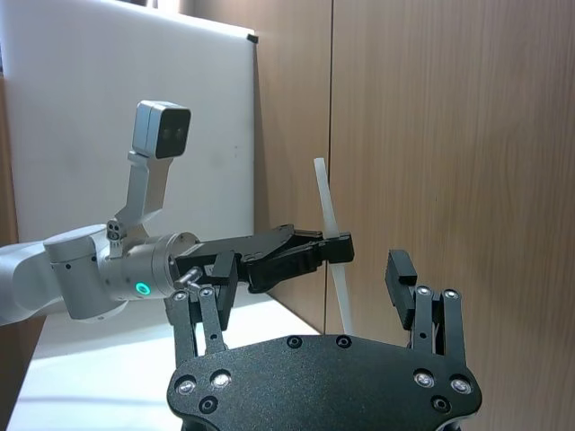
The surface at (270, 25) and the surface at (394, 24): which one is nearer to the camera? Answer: the surface at (394, 24)
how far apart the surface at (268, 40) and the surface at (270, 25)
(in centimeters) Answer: 3.3 cm
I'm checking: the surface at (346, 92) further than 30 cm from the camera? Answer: yes
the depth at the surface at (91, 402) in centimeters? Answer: 51.4 cm
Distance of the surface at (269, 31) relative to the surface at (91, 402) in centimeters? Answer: 79.1 cm
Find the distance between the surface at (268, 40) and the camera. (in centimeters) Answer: 81.3 cm
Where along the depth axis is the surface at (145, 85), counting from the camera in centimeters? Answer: 77.9 cm
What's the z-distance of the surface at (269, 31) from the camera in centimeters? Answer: 80.0 cm
